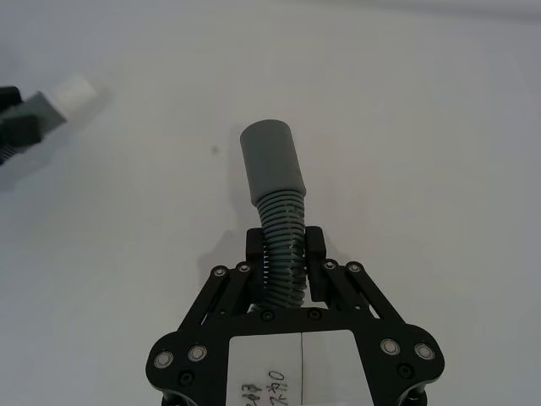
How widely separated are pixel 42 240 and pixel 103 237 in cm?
3.8

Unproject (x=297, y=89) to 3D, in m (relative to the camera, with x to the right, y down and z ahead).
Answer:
(0.016, -0.073, 0.213)

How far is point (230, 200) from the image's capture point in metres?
0.194

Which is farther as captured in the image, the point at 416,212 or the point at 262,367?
the point at 416,212

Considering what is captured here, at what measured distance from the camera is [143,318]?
178 millimetres

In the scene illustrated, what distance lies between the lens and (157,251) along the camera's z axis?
0.188 metres

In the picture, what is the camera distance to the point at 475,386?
0.511 feet

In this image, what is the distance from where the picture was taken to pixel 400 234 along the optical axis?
180 mm

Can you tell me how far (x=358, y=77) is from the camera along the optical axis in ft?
0.694

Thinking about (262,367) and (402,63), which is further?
(402,63)

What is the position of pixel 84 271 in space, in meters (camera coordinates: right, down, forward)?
(-0.107, 0.039, 0.188)

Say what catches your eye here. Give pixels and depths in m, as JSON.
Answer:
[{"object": "ribs", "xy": [283, 222], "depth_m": 0.163}, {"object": "socket", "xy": [272, 160], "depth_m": 0.170}]

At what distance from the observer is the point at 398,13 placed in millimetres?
224

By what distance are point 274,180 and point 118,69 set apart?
0.149m

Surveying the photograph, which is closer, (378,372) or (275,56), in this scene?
(378,372)

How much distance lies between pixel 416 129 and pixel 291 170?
8.5 cm

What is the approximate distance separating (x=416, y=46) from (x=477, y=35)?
4.0cm

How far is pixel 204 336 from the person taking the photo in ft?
0.362
